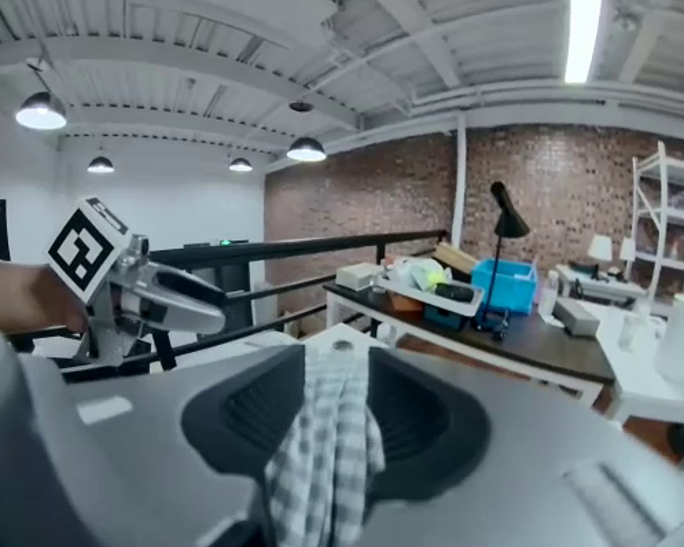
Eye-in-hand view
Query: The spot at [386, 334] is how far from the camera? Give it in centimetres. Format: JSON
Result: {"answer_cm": 178.9}
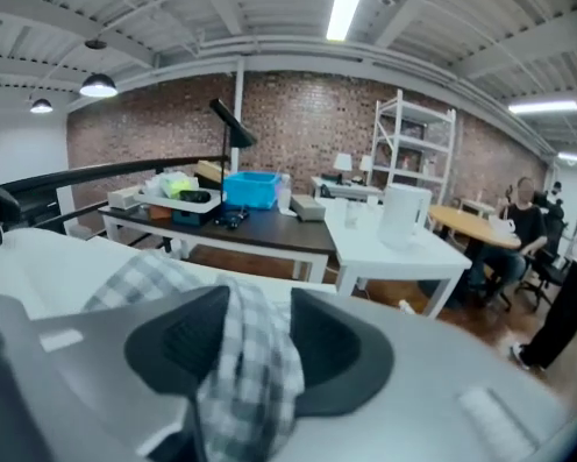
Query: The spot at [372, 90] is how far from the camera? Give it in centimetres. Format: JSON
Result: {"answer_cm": 213.4}
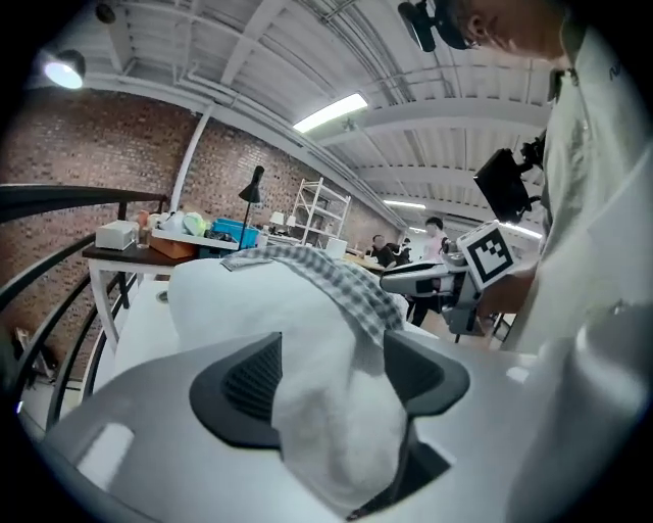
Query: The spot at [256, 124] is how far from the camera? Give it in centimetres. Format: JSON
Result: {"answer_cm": 210.0}
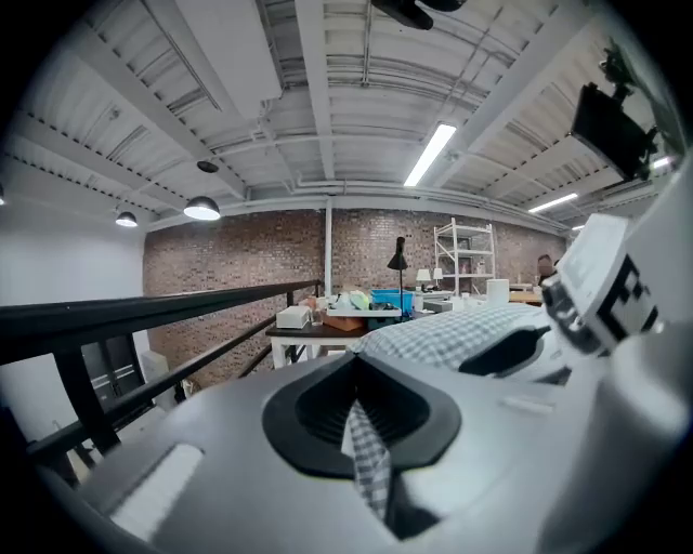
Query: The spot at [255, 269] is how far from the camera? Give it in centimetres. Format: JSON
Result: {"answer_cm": 303.3}
